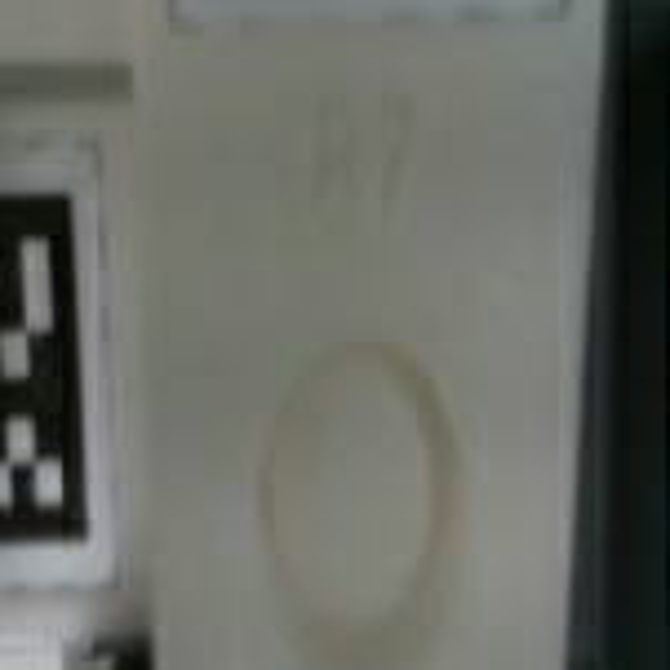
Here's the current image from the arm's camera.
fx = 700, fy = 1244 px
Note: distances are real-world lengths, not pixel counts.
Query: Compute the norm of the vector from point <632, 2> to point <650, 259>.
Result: About 35 millimeters.
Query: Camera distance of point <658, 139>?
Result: I'd estimate 170 millimeters.
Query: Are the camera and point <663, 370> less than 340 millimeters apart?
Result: Yes.
